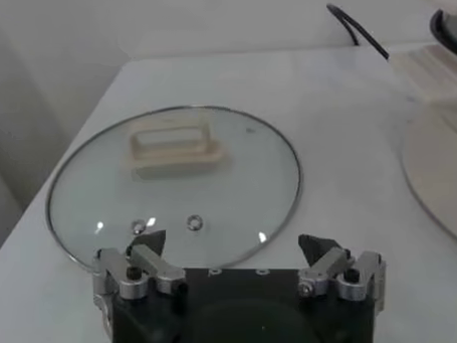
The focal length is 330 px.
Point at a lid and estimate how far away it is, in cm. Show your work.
Location: (188, 171)
Opposite edges: (51, 189), (301, 185)
Apparent size = √((301 − 51)² + (189 − 185)²) = 250 px
Actual size ≈ 27.3 cm
Depth = focal length × actual size / apparent size = 330 × 27.3 / 250 = 36.0 cm
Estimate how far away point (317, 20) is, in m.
0.606
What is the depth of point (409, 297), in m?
0.250
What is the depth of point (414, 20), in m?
0.603
